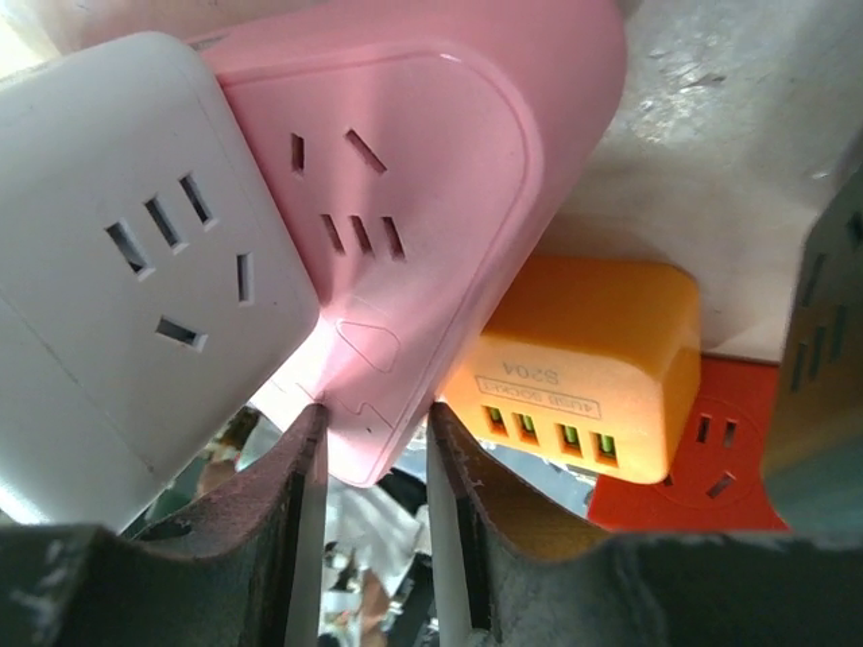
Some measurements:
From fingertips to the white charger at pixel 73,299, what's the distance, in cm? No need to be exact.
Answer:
9 centimeters
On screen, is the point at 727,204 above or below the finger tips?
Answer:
above
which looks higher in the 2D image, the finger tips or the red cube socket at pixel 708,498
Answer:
the finger tips
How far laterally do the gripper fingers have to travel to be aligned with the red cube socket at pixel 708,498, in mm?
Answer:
86 millimeters to the right
